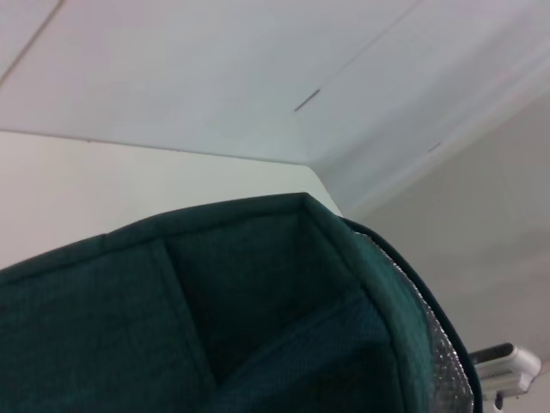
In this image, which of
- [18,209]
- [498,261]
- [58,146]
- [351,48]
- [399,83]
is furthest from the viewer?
[498,261]

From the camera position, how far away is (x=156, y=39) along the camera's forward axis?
41.8 centimetres

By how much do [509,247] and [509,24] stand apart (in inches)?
32.08

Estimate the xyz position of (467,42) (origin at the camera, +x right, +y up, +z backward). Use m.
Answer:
(0.283, 0.238, -0.757)

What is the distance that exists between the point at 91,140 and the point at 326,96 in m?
0.32

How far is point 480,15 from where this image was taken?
699 mm

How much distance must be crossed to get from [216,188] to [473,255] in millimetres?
1070

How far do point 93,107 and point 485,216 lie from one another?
124.3 centimetres

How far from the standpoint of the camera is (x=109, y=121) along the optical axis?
0.48 meters

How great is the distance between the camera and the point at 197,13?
0.42 metres

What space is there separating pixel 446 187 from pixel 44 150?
1.24 metres

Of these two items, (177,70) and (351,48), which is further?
(351,48)

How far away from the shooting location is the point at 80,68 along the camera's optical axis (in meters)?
0.41

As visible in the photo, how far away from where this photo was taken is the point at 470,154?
143.7 cm

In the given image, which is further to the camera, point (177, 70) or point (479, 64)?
point (479, 64)

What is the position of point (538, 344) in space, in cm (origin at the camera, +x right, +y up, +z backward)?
(73.2, -37.0, -144.0)

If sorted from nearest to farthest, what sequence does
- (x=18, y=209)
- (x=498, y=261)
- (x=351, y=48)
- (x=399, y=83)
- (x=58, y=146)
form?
1. (x=18, y=209)
2. (x=58, y=146)
3. (x=351, y=48)
4. (x=399, y=83)
5. (x=498, y=261)

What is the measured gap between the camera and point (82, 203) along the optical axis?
44.0cm

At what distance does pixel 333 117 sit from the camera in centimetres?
75.4

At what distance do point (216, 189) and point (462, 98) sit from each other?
0.60m

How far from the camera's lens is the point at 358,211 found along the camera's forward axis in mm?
1455

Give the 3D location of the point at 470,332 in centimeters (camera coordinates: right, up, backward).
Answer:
(57.1, -35.2, -150.0)
